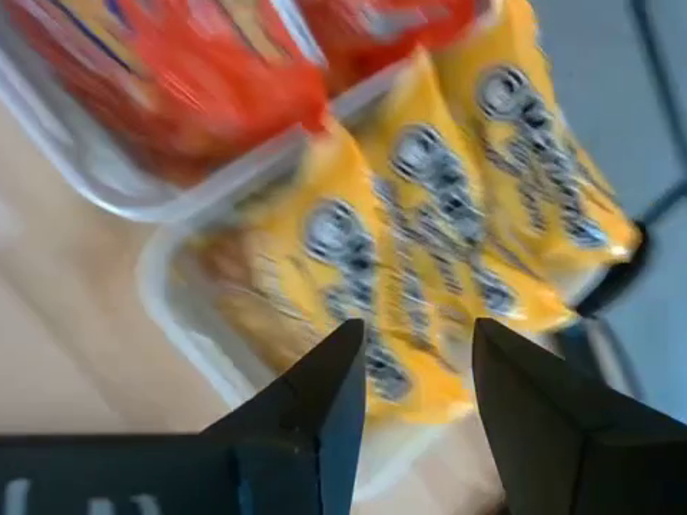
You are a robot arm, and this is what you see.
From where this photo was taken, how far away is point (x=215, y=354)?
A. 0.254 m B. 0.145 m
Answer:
A. 0.254 m
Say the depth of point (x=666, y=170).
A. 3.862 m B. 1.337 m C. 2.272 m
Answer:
B. 1.337 m
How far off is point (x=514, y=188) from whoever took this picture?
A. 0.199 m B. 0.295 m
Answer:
A. 0.199 m
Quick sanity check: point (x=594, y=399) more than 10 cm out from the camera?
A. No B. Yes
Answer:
A. No
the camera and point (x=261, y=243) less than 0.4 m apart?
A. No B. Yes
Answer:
B. Yes
